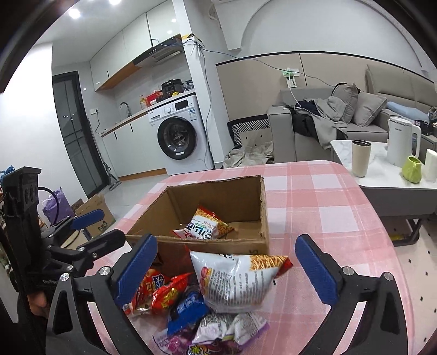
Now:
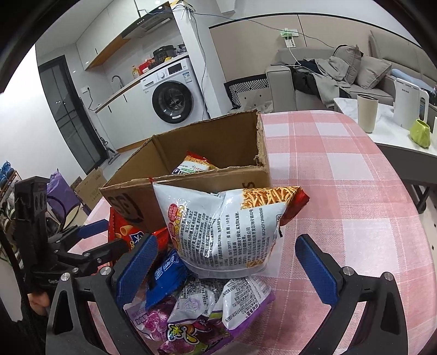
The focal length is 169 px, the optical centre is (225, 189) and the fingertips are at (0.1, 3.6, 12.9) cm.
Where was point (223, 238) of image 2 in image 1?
[237, 289]
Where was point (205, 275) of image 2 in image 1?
[221, 310]
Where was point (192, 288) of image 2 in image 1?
[209, 319]
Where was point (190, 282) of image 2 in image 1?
[207, 315]
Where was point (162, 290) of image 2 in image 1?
[183, 321]
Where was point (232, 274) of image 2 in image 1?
[240, 310]
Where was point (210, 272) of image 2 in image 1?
[225, 309]
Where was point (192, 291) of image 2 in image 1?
[209, 321]
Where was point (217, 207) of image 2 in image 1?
[232, 268]
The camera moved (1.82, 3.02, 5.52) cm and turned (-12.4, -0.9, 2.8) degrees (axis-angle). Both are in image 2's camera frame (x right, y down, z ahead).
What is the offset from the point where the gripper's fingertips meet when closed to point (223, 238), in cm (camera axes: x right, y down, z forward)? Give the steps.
Same point in image 1: (237, 289)
Lens distortion: too large to triangulate
Depth by eye ~ 9.9 cm
Right of the camera ~ -0.2 cm
Down from the camera ~ 3.0 cm
From the fingertips = (right, down, depth) - fingertips = (-0.2, 3.0, 9.9) - (0.1, 3.6, 12.9) = (-0.3, -0.6, -3.0) cm
Between the fingers? maybe
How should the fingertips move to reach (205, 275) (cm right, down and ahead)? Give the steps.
Same point in image 1: (221, 310)
Lens distortion: too large to triangulate
Depth by eye ~ 11.5 cm
Right of the camera ~ -1.6 cm
Down from the camera ~ 6.5 cm
From the fingertips = (right, down, depth) - fingertips = (-1.6, 6.5, 11.5) - (0.1, 3.6, 12.9) = (-1.7, 2.9, -1.4) cm
Between the fingers? no
